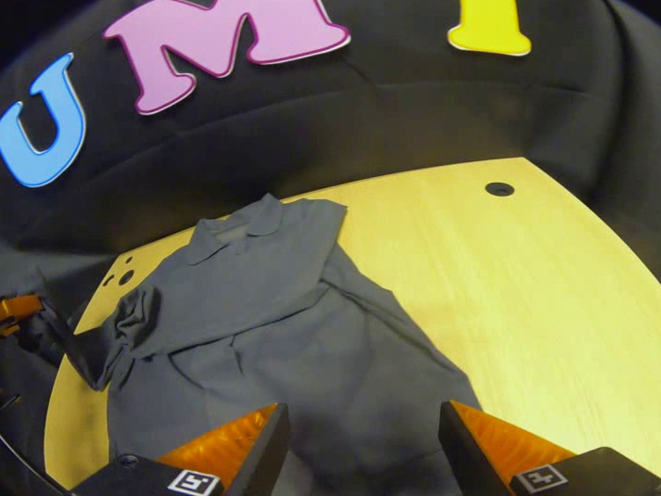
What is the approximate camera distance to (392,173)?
24.04 inches

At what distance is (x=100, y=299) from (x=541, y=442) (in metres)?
0.87

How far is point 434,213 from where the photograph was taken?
0.46 meters

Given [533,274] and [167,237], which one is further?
[167,237]

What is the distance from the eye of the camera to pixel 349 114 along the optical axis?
47.9 cm

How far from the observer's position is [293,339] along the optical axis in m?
0.32

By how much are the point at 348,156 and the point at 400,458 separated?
0.56 metres

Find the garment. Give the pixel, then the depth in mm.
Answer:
(280,341), 321 mm

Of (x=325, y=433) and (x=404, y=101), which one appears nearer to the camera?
(x=325, y=433)

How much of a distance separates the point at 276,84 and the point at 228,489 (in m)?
0.53

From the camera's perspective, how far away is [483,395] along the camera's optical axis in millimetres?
212

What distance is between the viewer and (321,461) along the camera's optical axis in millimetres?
194

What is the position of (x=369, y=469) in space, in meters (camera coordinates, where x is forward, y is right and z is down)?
(0.178, 0.028, 0.204)

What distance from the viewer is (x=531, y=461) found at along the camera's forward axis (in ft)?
0.19

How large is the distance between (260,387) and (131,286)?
0.52 metres

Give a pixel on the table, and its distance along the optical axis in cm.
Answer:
(550, 313), 25.3 cm

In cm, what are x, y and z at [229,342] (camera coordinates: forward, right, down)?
(33.6, -12.8, 12.9)

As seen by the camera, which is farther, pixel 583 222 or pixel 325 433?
pixel 583 222

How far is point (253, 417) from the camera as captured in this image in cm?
11.7
